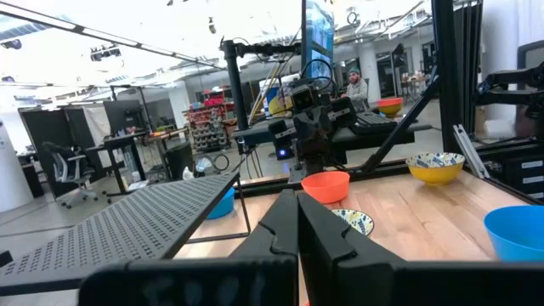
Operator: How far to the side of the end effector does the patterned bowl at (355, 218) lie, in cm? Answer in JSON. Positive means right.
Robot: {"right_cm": 11.5}
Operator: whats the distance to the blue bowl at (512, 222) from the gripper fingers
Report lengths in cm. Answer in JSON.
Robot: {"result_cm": 37.5}
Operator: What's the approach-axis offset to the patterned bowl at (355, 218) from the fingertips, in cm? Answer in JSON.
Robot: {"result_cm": 27.4}
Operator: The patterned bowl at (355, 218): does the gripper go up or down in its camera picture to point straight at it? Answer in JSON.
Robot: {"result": "down"}
